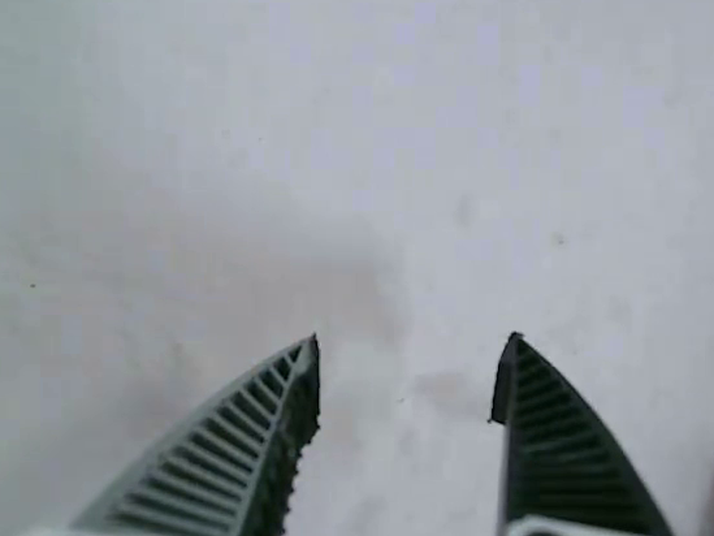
The camera sees point (104, 381) at a depth of 15.0 centimeters.
Taking depth into account, point (104, 381) and point (125, 393) are 0.6 centimeters apart.
From the viewpoint of this photo, point (21, 427) is 14.6 centimeters away.
The distance between the lens and point (428, 489) is 15.2 centimeters.
The camera sees point (169, 424) at a depth of 14.9 centimeters.
Of point (555, 401) and point (105, 509), the one nearer the lens is point (105, 509).
